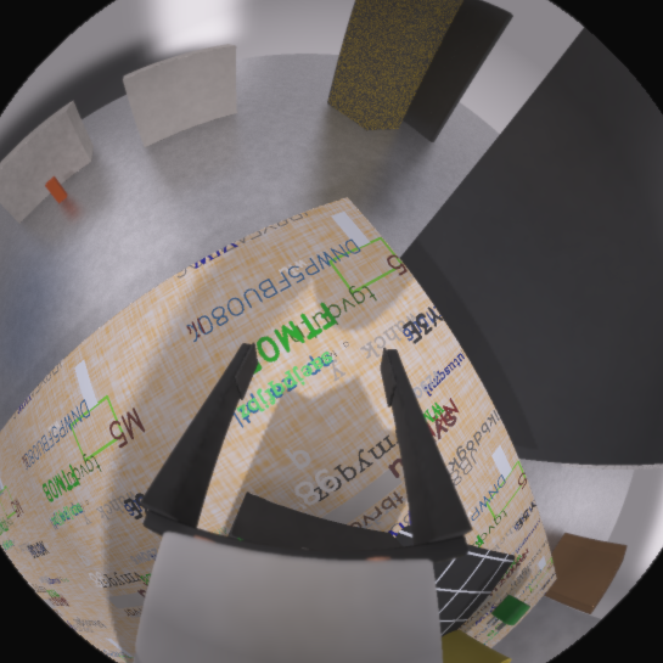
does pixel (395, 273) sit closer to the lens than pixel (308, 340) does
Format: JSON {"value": false}
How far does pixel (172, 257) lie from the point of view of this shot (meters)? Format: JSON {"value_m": 0.861}
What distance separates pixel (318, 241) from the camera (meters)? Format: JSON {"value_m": 0.199}
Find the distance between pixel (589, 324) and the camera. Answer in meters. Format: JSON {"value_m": 0.262}
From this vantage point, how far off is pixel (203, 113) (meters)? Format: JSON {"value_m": 1.067}
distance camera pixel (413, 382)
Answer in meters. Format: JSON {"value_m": 0.181}
